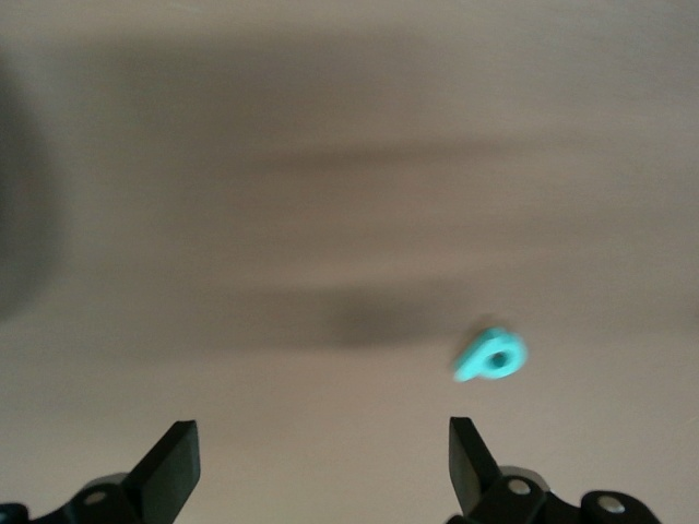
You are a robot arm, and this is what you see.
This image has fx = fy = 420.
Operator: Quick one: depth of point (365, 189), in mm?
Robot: Approx. 173 millimeters
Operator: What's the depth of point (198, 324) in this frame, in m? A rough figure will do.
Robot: Approx. 0.21 meters
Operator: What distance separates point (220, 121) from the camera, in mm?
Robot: Approx. 160 millimeters
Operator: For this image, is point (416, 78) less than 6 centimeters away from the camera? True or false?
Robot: False
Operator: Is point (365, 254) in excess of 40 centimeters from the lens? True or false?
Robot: False
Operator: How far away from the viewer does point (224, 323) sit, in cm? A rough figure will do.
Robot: Approx. 21 centimeters
